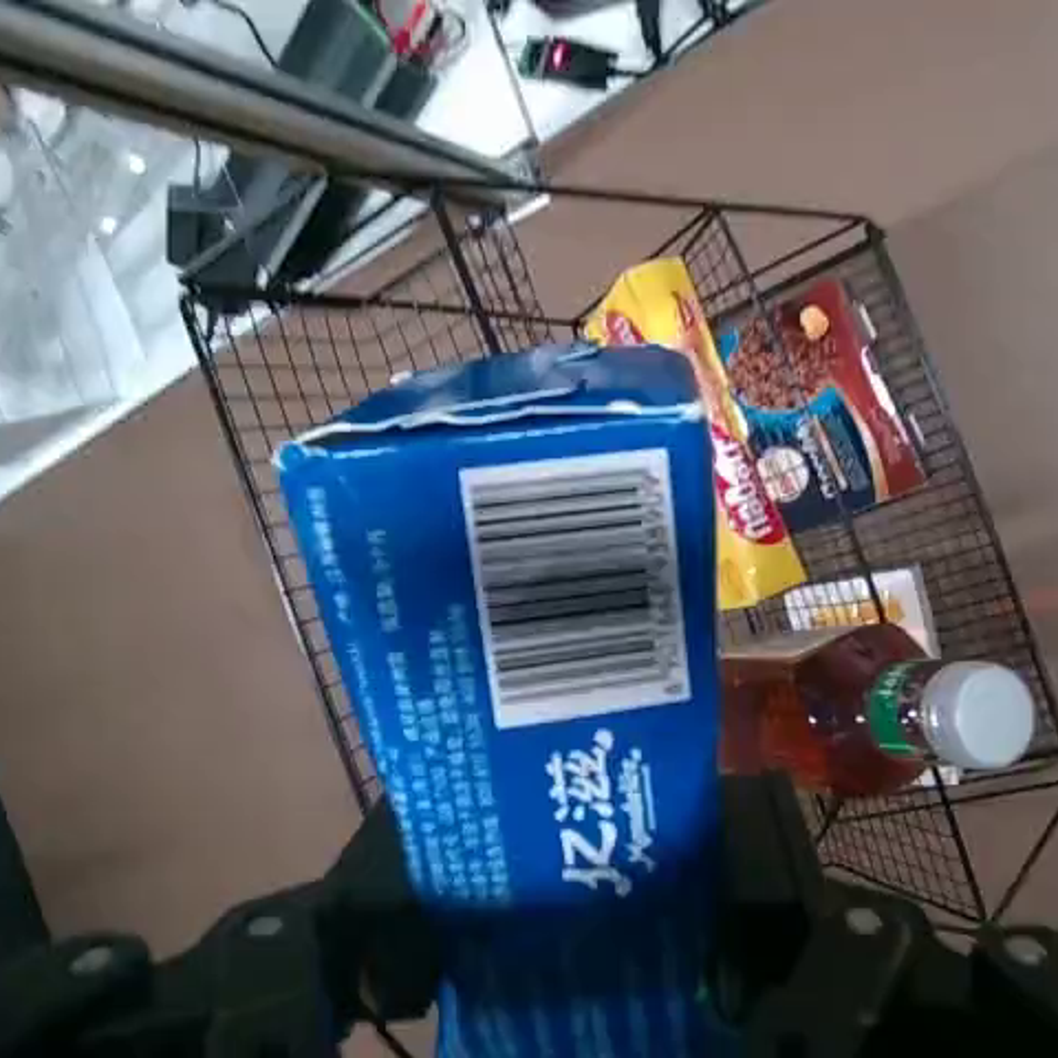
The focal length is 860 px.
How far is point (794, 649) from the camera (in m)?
0.409
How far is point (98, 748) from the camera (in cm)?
117.8
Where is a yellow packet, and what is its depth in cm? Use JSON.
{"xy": [649, 307], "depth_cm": 46.4}
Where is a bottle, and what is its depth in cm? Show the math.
Pixel: (849, 710)
Edge pixels: (877, 624), (877, 794)
Apparent size = 794 − 624 = 170 px
True size ≈ 7.6 cm
Distance from the camera = focal length × true size ÷ apparent size = 860 × 7.6 ÷ 170 = 38.4 cm
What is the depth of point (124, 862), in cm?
119.6
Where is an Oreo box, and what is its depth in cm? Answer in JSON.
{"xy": [501, 516], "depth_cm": 9.1}
